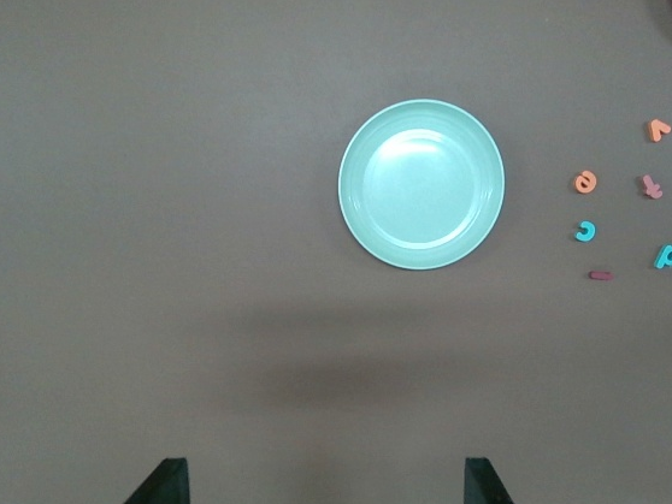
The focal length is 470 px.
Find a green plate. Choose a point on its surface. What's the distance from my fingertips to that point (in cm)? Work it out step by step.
Where the fingertips would meet: pixel (328, 467), depth ≈ 16.4 cm
Green plate: pixel (422, 169), depth ≈ 56.5 cm
Ahead = object depth - fingertip depth = 56.5 - 16.4 = 40.1 cm
Right of the fingertips ≈ 8.8 cm
Down from the fingertips ≈ -21.1 cm
Distance = sqrt(ahead^2 + right^2 + down^2) = sqrt(40.1^2 + 8.8^2 + (-21.1)^2) = 46.2 cm
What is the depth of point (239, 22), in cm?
53.5
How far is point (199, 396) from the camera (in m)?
0.631
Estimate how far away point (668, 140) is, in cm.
56.6
